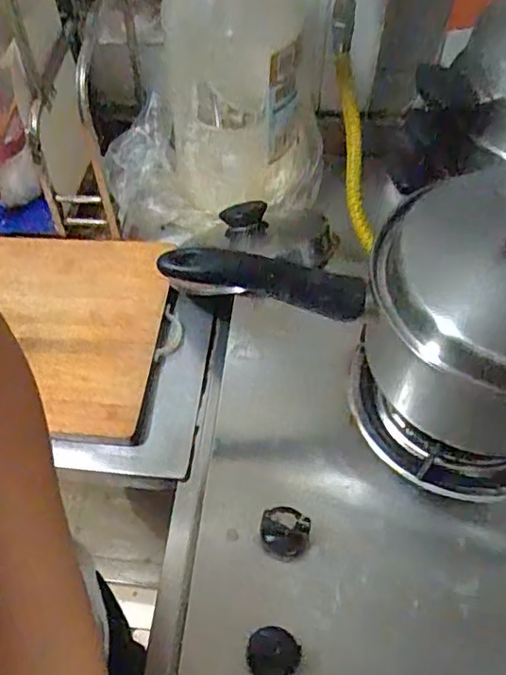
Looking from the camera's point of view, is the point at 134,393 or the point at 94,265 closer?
the point at 134,393

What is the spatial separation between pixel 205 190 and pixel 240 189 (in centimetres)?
4.7

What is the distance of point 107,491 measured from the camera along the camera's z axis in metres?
0.623

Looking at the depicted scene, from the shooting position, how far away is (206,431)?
2.059 feet

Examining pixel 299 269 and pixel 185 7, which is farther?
pixel 185 7

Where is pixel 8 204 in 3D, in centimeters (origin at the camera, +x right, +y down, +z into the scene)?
(-31.7, -16.8, 76.7)

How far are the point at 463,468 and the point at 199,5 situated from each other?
54.4 centimetres

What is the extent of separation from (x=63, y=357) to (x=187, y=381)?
0.143 m

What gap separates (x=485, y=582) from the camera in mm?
721

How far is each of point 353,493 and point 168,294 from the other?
312mm

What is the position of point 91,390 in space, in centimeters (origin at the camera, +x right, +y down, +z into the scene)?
(-17.9, 6.0, 64.0)

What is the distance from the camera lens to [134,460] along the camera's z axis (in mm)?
618

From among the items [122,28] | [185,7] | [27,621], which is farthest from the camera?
[122,28]

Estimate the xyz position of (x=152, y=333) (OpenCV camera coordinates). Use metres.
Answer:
(-0.113, -0.003, 0.657)

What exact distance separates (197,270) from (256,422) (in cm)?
26.5

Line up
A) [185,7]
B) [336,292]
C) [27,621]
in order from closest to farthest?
[27,621], [336,292], [185,7]

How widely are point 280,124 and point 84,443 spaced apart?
439mm

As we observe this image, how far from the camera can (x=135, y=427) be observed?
2.017 ft

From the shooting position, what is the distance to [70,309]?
0.709m

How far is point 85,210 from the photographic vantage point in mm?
743

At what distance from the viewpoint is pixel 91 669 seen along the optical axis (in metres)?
0.258

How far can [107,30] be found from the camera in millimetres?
823
